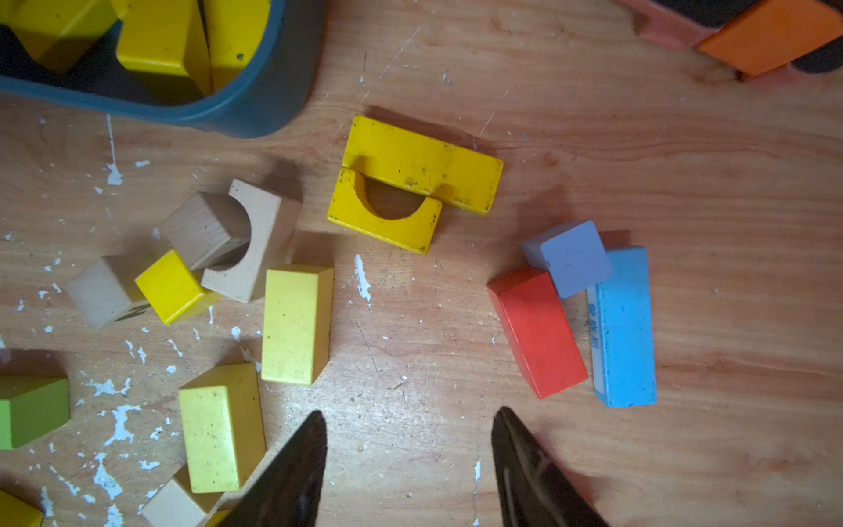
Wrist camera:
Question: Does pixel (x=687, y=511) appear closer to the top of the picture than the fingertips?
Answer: No.

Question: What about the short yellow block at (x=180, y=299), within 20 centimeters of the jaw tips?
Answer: Yes.

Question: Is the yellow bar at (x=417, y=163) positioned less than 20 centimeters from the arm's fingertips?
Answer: Yes.

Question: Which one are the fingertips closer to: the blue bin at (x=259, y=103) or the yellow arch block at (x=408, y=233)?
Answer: Should be the yellow arch block.

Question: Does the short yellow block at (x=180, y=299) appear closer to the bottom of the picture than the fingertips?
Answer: No.

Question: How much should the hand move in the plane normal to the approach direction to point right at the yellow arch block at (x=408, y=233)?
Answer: It's 0.4 centimeters left and 2.8 centimeters up.

